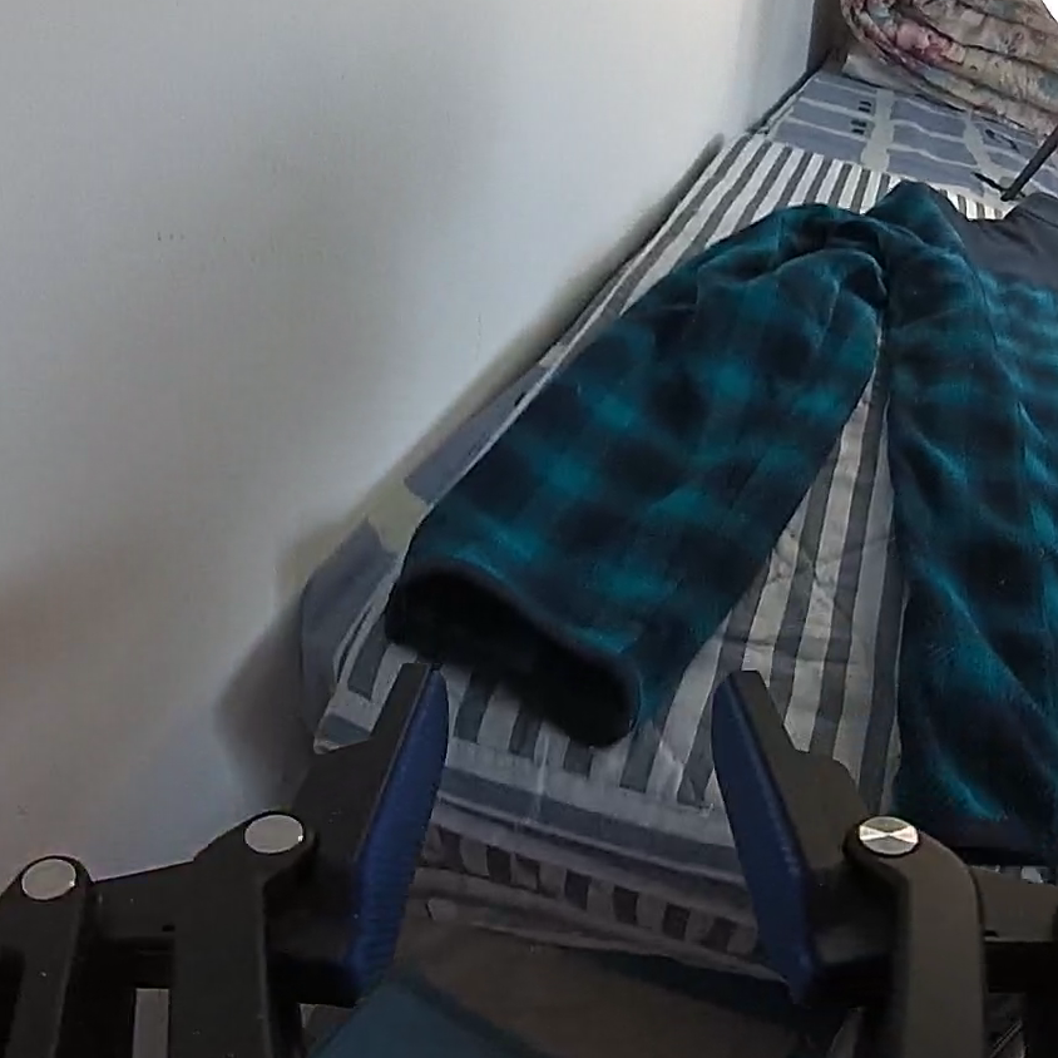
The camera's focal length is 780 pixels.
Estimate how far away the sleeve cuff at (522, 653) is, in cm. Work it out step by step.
Physical span ≈ 10.5 cm
Opposite edges: (395, 585), (635, 715)
Span in pixels = √((635 − 395)² + (715 − 585)²) = 273 px
Depth = focal length × physical span ÷ span in pixels = 780 × 10.5 ÷ 273 = 30.0 cm
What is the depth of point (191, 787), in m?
0.287
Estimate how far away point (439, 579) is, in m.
0.305
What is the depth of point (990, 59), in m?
1.082
